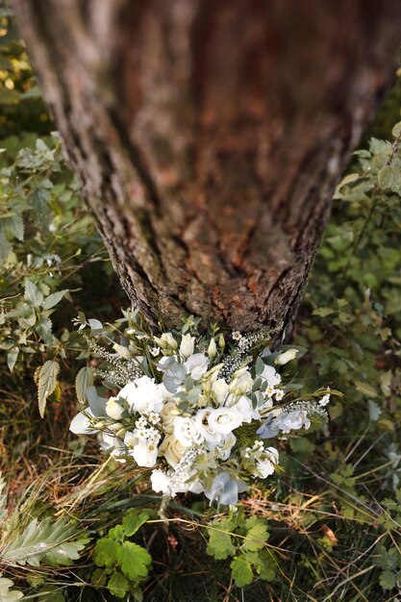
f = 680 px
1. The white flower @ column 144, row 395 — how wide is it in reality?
6.2 cm
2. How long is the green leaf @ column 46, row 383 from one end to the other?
8.7 cm
